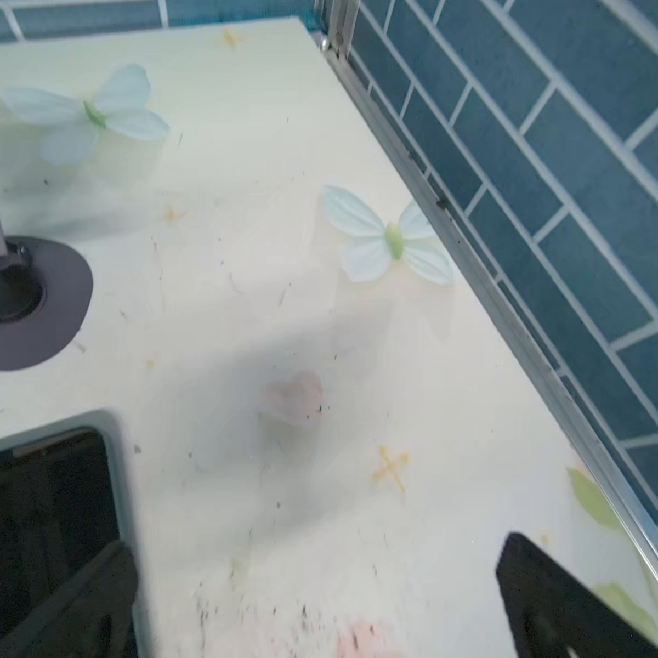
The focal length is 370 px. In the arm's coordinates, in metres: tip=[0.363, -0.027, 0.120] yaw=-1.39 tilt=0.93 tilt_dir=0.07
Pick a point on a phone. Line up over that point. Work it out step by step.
Phone: at (40, 577)
Spot straight below the gripper: (278, 543)
Gap right in the image ≈ -0.107 m
Gap up in the image ≈ -0.014 m
Image right, in the arm's axes = (cos(yaw), sin(yaw)) = (cos(-1.39), sin(-1.39)) = (0.180, -0.984)
Image up, in the arm's axes = (-sin(yaw), cos(yaw)) = (0.984, 0.180)
Move = gap right · image right + gap up · image up = -0.107 · (0.180, -0.984) + (-0.014) · (0.984, 0.180) = (-0.033, 0.103) m
Target = tip + move = (0.363, -0.027) + (-0.033, 0.103) = (0.330, 0.076) m
Length of the move = √((-0.033)² + 0.103²) = 0.108 m
Lined up before moving (within 0.02 m)? 0.108 ≥ 0.02, so no
